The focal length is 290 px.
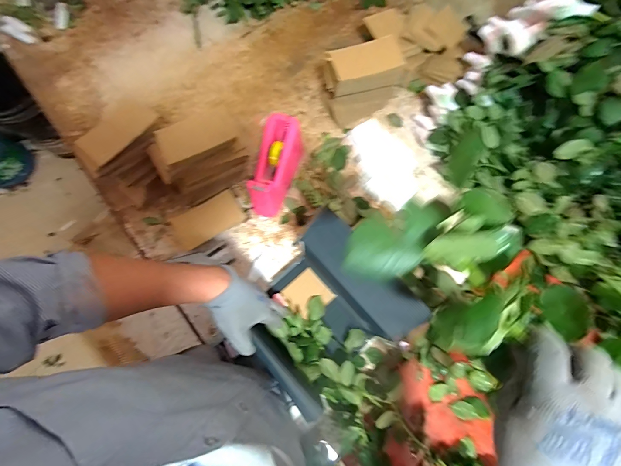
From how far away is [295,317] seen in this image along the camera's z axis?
1.800 ft

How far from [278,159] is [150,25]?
0.61m

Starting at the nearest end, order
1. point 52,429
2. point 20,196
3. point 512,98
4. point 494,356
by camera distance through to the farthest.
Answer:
point 52,429, point 494,356, point 512,98, point 20,196

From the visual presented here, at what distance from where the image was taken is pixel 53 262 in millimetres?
310

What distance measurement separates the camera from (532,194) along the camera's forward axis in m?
0.57

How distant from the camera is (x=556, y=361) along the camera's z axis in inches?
8.59

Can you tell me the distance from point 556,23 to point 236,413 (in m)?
0.79

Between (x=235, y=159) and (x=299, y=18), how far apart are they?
52.8 centimetres

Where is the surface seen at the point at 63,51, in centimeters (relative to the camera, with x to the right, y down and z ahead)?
(-68.4, -50.1, 79.8)

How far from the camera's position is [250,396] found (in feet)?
1.22

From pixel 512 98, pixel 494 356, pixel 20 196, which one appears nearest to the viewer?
pixel 494 356

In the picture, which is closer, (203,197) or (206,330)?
(206,330)

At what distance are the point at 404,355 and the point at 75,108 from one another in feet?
3.22

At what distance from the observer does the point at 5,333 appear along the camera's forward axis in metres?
0.26

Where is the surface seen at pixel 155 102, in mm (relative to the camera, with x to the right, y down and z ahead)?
(-383, -323, 715)

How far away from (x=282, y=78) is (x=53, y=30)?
637mm

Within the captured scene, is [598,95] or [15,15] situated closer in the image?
[598,95]

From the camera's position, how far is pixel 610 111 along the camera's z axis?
512mm

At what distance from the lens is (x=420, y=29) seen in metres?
0.68

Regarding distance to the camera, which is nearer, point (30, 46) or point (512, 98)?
point (512, 98)

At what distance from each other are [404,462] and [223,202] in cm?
62.2

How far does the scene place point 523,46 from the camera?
0.54 m

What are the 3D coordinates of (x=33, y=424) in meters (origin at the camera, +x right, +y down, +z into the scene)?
(-0.174, 0.121, 0.182)
